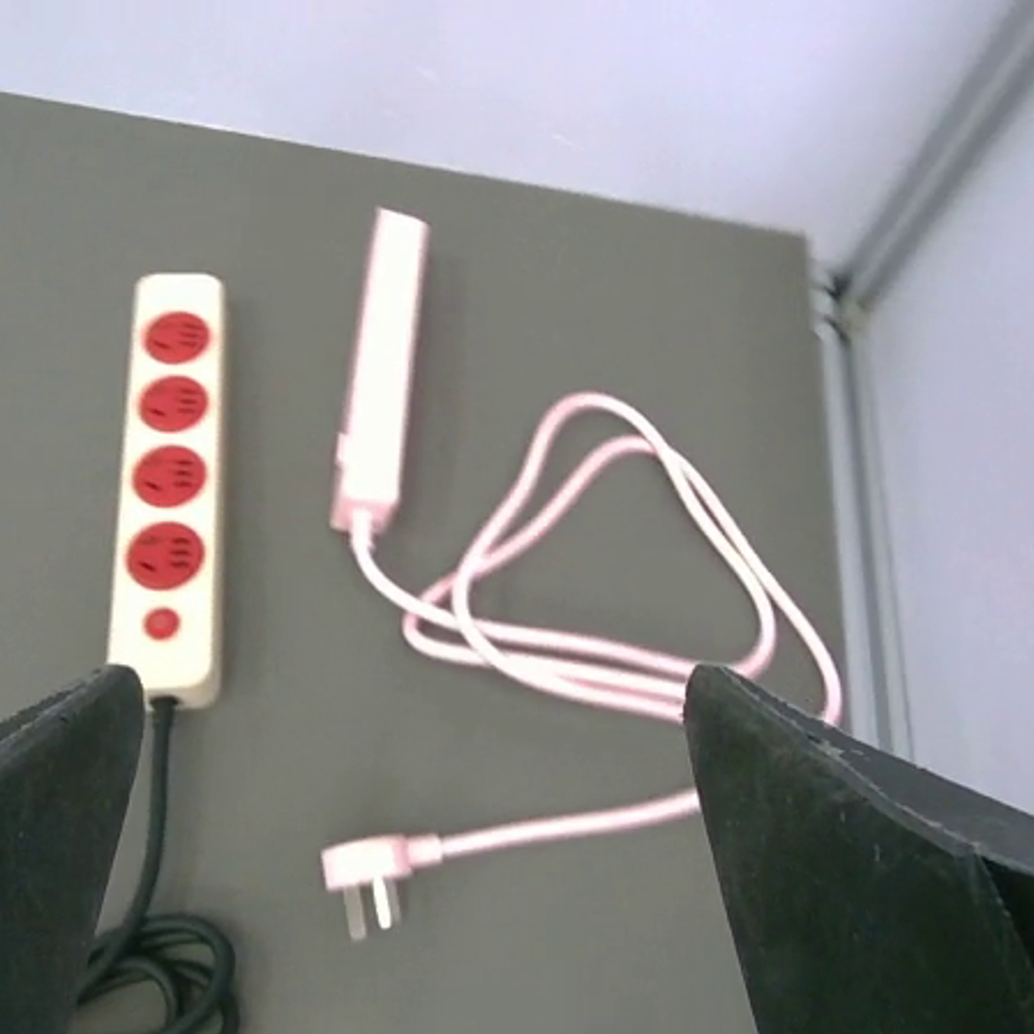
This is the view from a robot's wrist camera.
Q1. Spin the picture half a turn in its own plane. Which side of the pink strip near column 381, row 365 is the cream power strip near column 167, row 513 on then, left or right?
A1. Right

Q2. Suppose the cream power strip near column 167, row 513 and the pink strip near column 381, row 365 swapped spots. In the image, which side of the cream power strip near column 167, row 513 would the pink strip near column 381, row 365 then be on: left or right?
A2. Left

